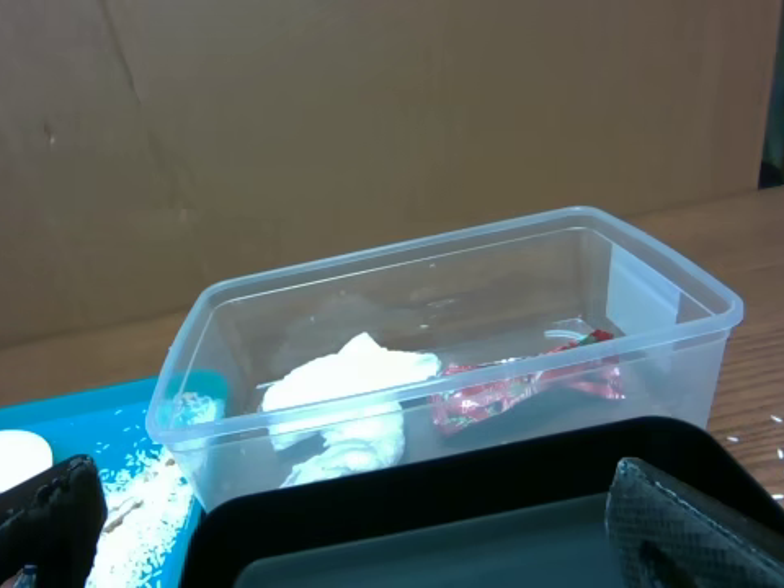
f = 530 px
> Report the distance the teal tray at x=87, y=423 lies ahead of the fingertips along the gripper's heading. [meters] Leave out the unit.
0.293
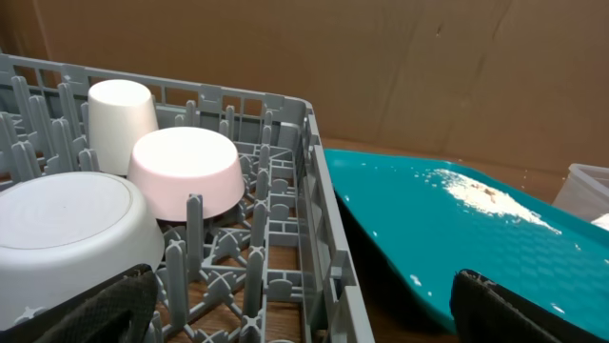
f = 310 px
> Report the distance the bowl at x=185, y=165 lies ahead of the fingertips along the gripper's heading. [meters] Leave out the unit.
0.183
